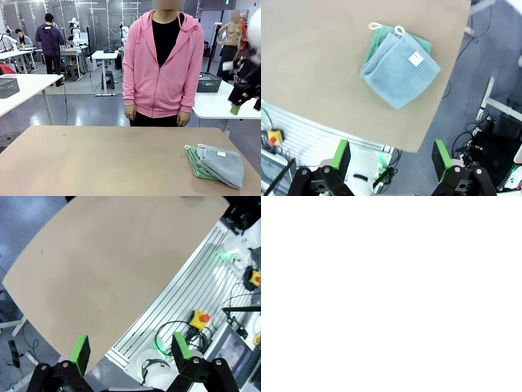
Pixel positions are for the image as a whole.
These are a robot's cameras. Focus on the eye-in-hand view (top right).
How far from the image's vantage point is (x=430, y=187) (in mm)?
1711

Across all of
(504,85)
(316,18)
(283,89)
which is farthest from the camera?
(504,85)

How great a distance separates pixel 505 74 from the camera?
1333 mm

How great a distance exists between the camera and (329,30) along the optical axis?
1.324 feet

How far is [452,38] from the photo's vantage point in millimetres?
423

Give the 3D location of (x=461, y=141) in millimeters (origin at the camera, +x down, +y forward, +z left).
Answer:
(459, 1531, -794)

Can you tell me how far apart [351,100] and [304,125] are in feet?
1.191

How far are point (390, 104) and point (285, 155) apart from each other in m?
0.747

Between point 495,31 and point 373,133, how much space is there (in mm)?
1644

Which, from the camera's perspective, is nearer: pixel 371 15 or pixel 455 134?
pixel 371 15

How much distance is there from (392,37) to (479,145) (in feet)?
4.732

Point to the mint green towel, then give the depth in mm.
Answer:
(379, 38), 400 mm

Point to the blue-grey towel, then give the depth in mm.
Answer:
[402, 71], 417 mm

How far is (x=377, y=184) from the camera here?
591 mm

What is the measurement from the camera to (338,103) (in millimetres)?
468

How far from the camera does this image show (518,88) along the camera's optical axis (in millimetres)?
1379

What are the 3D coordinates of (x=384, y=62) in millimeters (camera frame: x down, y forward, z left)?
(-108, 405, 22)

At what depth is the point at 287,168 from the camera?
0.547m

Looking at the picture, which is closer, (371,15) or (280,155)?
(371,15)
